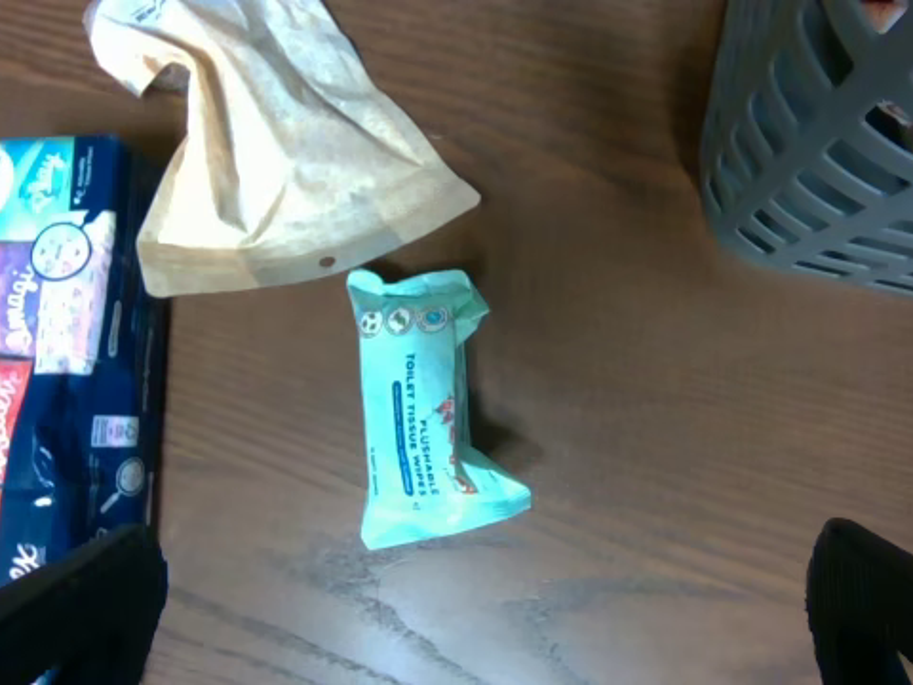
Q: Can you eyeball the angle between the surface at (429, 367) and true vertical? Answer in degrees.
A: 84°
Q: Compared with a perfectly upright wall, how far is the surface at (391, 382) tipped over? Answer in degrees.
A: 67°
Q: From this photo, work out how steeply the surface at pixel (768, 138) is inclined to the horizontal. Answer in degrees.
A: 81°
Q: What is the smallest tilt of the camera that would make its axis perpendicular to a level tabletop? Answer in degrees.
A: 8°
